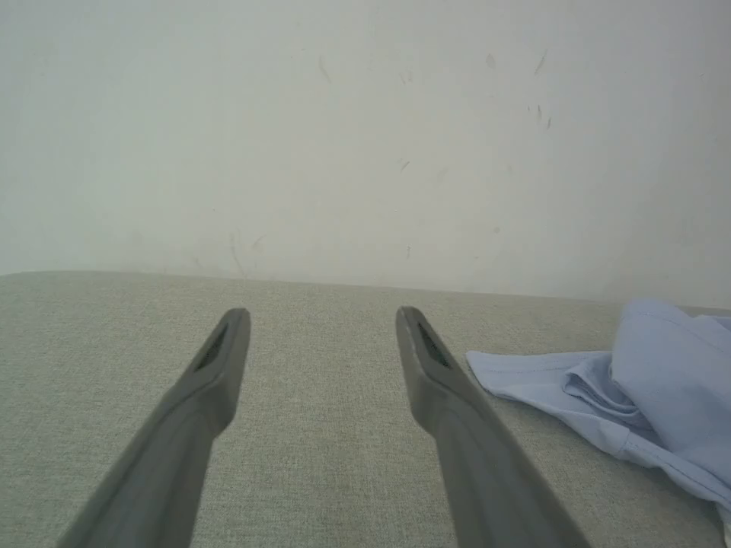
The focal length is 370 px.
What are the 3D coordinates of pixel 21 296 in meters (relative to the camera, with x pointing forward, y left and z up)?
(0.353, 0.353, -0.024)

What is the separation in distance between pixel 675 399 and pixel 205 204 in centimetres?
53.5

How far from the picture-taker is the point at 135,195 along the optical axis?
0.504 meters

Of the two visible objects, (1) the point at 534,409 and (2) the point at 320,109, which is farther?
(2) the point at 320,109

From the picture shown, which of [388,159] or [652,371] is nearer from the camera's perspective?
[652,371]

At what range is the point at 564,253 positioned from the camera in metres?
0.610

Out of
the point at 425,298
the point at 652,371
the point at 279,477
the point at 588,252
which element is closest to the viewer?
the point at 279,477

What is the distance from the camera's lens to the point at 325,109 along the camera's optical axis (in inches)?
18.62

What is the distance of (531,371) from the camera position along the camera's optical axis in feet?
1.040

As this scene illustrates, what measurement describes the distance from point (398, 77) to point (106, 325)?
423 mm

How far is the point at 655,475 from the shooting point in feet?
0.798

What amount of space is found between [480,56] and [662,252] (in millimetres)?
442

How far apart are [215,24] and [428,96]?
0.886 feet

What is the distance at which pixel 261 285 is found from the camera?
1.378ft

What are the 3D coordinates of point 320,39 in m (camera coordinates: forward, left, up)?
(0.434, 0.053, 0.280)

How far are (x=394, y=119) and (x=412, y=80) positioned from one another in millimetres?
50

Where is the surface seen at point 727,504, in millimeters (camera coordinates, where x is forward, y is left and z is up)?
(210, -199, -127)

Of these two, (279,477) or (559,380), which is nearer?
(279,477)

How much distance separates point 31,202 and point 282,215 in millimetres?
362

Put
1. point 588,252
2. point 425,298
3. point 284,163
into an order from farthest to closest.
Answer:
point 588,252 → point 284,163 → point 425,298

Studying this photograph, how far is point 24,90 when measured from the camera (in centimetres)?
42.4

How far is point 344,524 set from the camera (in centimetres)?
19.2

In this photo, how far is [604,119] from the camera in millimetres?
512
